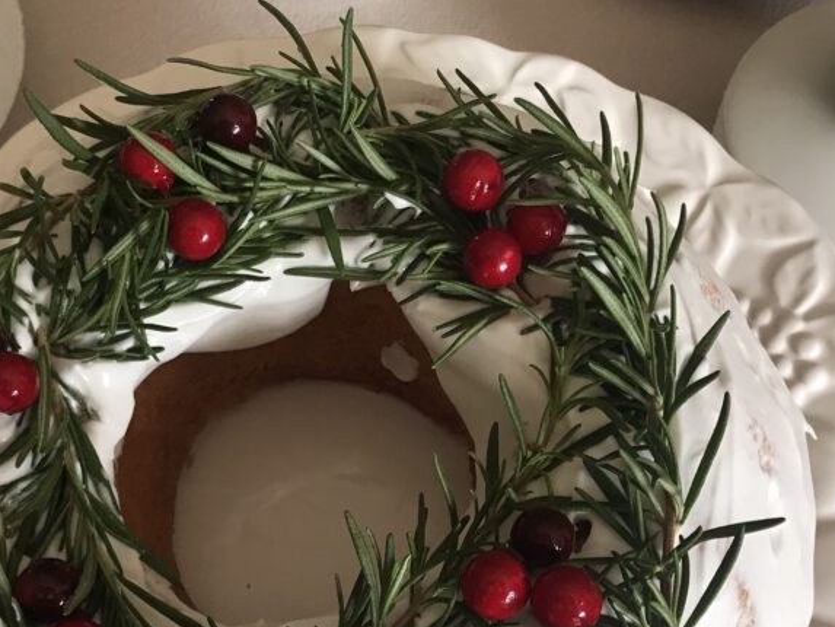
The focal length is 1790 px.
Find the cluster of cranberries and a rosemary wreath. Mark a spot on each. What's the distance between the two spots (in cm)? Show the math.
Cluster of cranberries: pixel (194, 213), depth ≈ 38.6 cm
Rosemary wreath: pixel (392, 579), depth ≈ 36.3 cm
Gap across the image ≈ 8.9 cm
Depth gap = 38.6 − 36.3 = 2.3 cm
Straight-line distance = √(gap across the image² + depth gap²) = √(8.9² + 2.3²) = 9.2 cm
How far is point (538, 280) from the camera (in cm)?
39.8
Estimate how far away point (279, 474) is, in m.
0.470
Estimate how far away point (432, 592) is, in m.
0.372
